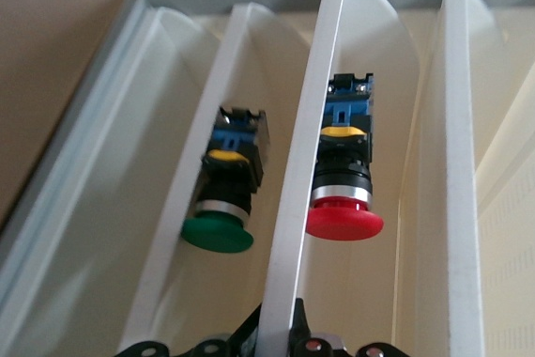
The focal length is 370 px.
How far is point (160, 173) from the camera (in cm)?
26.4
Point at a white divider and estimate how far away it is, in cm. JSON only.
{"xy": [88, 233], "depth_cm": 20.7}
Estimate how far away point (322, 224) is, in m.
0.17
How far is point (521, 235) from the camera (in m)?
0.25
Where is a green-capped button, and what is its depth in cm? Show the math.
Position in the image: (216, 231)
Opposite edges: (183, 225), (252, 239)
Apparent size = sqrt((252 - 183)^2 + (239 - 225)^2) = 70 px
Actual size: about 3.5 cm
Distance from the camera = focal length * actual size / apparent size = 370 * 3.5 / 70 = 18.5 cm
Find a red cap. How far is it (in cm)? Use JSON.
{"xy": [336, 219], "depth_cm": 16.6}
